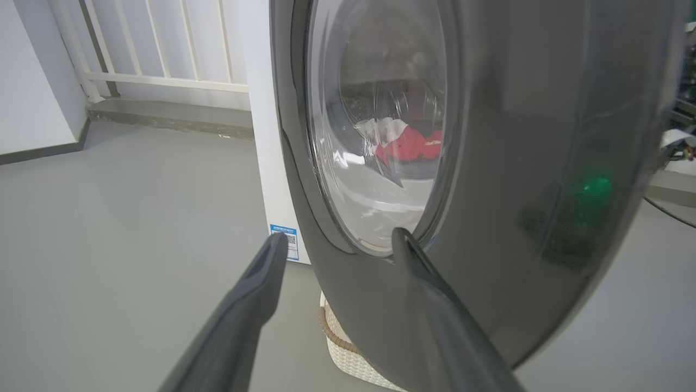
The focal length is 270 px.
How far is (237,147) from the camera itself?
1253 mm

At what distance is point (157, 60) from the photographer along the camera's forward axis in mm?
1191

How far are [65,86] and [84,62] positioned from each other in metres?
0.190

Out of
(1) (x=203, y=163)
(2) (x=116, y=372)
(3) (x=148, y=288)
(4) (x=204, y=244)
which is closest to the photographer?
(2) (x=116, y=372)

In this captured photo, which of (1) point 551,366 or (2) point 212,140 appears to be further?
(2) point 212,140

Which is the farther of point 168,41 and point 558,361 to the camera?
point 168,41

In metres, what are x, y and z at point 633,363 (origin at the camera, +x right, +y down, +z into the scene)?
(0.597, 0.361, 0.507)

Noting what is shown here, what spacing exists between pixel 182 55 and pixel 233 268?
104.4cm

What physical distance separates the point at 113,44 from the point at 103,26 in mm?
80

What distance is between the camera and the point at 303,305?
1.935 feet

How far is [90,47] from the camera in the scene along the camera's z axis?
118.7cm

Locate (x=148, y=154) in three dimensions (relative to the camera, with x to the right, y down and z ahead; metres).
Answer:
(-0.881, -0.158, 1.150)

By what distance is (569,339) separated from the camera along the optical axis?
1.809ft

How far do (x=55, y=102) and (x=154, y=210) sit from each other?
75.8 centimetres

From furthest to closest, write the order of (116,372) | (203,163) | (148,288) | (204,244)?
(203,163) → (204,244) → (148,288) → (116,372)

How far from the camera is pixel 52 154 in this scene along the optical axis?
109.6 cm

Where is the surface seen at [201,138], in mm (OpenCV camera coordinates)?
(-726, -259, 1309)

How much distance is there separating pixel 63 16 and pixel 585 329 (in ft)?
7.147

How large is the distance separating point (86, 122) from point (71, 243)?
94.6 centimetres

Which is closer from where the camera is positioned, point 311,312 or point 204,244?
point 311,312

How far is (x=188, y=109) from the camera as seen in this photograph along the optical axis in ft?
4.394

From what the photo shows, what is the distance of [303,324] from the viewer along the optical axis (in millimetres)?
552

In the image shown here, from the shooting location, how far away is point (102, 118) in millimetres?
1373
